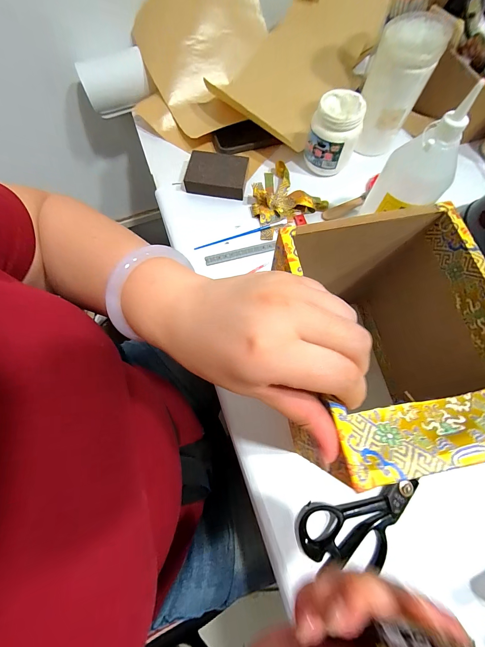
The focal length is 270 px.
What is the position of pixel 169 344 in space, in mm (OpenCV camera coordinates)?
(-51, 15, 186)

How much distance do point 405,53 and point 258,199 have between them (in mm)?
255

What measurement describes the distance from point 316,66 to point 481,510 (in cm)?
75.6

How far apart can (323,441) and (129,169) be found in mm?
748

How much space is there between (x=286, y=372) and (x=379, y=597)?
143mm

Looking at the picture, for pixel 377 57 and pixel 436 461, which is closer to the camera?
pixel 436 461

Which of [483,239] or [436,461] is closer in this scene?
[436,461]

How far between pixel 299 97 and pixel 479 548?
79.7 cm

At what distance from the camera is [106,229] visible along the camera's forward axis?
0.249m

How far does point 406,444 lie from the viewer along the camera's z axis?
0.159 metres

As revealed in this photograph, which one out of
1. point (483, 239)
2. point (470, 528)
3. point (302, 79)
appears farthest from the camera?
point (302, 79)

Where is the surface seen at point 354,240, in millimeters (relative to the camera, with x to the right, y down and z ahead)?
(96, -71, 228)

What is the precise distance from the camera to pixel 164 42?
57.6 cm

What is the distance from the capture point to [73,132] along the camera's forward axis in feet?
1.977

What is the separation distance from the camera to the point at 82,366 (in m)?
0.189

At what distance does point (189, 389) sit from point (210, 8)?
2.202 ft

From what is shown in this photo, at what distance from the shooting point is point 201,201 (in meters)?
0.452

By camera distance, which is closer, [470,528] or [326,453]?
[326,453]

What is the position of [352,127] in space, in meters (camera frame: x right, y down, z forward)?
(0.157, -0.281, 0.380)

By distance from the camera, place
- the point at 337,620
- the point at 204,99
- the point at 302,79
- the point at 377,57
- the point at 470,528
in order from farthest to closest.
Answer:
the point at 302,79
the point at 204,99
the point at 377,57
the point at 470,528
the point at 337,620

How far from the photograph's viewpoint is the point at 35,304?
190mm

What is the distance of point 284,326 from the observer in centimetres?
13.4

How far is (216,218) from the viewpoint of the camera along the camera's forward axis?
1.510 feet
